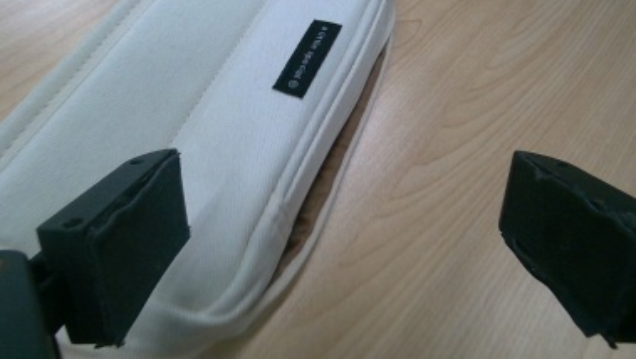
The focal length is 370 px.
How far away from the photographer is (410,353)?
0.15m

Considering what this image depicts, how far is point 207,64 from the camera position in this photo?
0.590 feet

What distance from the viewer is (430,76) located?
20.4cm

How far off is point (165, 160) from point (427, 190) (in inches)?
4.98

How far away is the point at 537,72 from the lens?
0.21 metres

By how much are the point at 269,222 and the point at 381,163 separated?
66 mm

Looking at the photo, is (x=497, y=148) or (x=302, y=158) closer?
(x=302, y=158)

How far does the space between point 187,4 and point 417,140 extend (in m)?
0.14

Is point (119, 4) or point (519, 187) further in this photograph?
point (119, 4)

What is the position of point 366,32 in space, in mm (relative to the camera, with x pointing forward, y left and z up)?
(181, -25, 74)

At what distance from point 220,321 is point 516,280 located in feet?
0.42

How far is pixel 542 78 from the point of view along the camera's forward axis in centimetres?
21.4

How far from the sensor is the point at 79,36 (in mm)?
187

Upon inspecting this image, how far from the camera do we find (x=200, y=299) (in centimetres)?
13.4

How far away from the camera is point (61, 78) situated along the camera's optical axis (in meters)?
0.18

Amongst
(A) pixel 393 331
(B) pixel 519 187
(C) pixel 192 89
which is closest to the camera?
(B) pixel 519 187

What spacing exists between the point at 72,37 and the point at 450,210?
210 mm

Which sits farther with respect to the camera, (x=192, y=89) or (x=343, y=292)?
(x=192, y=89)

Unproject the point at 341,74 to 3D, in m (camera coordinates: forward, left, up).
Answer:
(0.171, -0.011, 0.050)

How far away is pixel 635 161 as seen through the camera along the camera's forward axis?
198 mm

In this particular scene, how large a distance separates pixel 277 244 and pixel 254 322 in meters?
0.03

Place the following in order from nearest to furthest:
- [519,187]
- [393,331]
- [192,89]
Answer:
[519,187] → [393,331] → [192,89]

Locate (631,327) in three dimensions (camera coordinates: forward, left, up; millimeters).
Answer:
(65, -56, -27)
